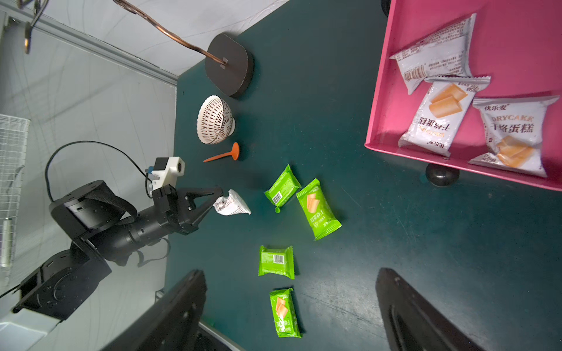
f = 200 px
Before grasping, the arm should get the open pink drawer located at (x=517, y=33) into the image centre. Should the camera yaw left or right? Return JSON.
=> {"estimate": "right"}
Would a sideways shift to the camera's right take the gripper away from or toward the white packet located at (x=231, y=205)? Return JSON.
=> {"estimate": "away from"}
